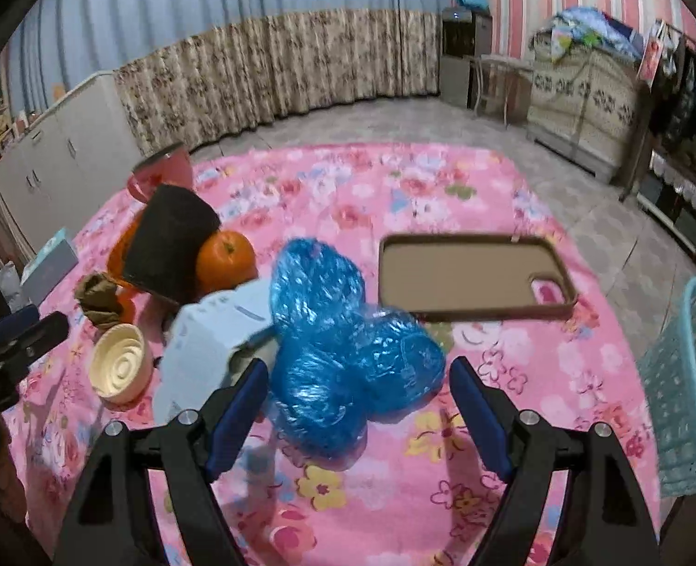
| the point at (222, 425) depth | 0.072 meters |
| the point at (514, 391) range from camera | 0.147 meters |
| sensor-to-point at (403, 489) distance | 0.117 meters |
| camera range to the brown phone case at pixel (472, 277) | 0.207 meters |
| est. distance the brown phone case at pixel (472, 277) to the point at (250, 99) | 2.329 meters |
| true distance the point at (550, 169) to the point at (242, 98) | 2.251 meters |
| depth margin the point at (550, 169) over the point at (568, 240) | 1.078 meters |
